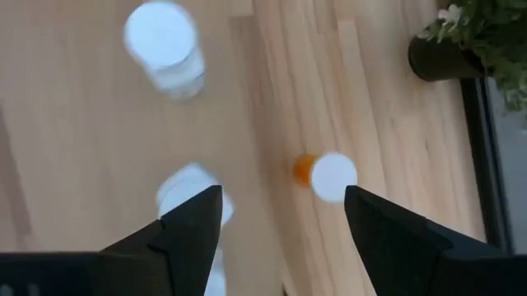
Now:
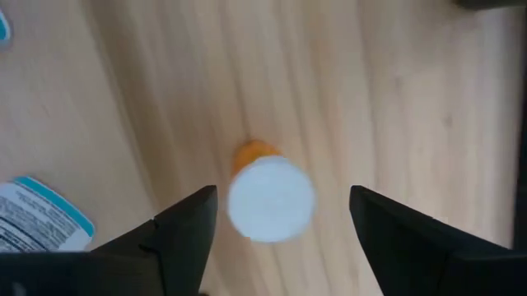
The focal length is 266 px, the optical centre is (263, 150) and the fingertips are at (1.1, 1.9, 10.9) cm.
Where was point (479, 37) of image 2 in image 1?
[437, 97]
